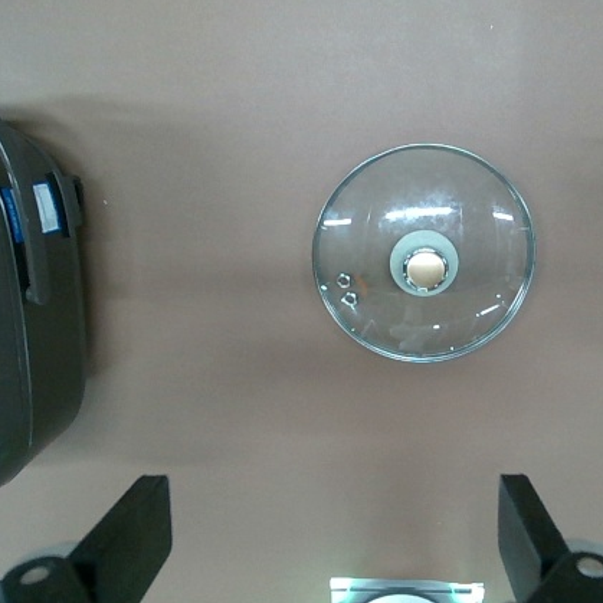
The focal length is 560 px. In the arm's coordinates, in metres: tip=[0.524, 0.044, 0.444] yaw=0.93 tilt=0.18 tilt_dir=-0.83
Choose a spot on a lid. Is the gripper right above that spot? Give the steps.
Lid: pixel (376, 285)
Where the gripper would land: (375, 226)
Gap right in the picture ≈ -0.001 m
Gap up in the picture ≈ -0.064 m
Picture right, in the arm's axes = (cos(yaw), sin(yaw)) = (cos(0.93), sin(0.93)) = (0.598, 0.802)
Picture up, in the arm's axes = (-sin(yaw), cos(yaw)) = (-0.802, 0.598)
Move = gap right × picture right + gap up × picture up = -0.001 × (0.598, 0.802) + (-0.064) × (-0.802, 0.598) = (0.051, -0.039) m
New position = tip + move = (0.524, 0.044) + (0.051, -0.039) = (0.575, 0.005) m
Length of the move = √(0.051² + (-0.039)²) = 0.064 m
Lined up (within 0.02 m)? 0.064 ≥ 0.02, so no
